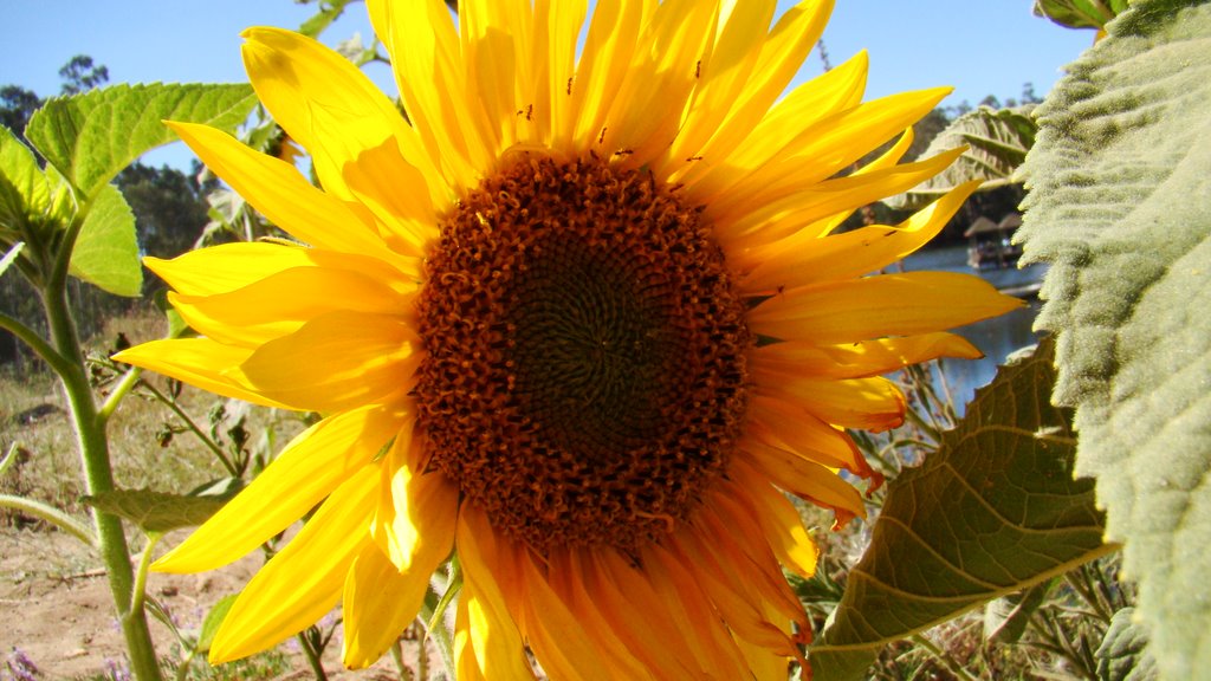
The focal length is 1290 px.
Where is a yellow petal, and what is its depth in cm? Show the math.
Position in the image: (879, 307)
Endpoints: (749, 320), (1020, 300)
Size in the image = sqrt((1020 - 749)**2 + (320 - 300)**2) = 272 px
Actual size ~ 8.8 cm
Depth = focal length * actual size / size in the image = 1290 * 8.8 / 272 = 41.7 cm
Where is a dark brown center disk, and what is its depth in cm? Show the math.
Position in the image: (578, 354)
Endpoints: (554, 161), (601, 543)
Size in the image = sqrt((601 - 554)**2 + (543 - 161)**2) = 385 px
Actual size ~ 12.4 cm
Depth = focal length * actual size / size in the image = 1290 * 12.4 / 385 = 41.5 cm
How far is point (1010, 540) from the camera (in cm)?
36.4
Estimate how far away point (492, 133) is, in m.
0.398
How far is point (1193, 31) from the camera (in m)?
0.296
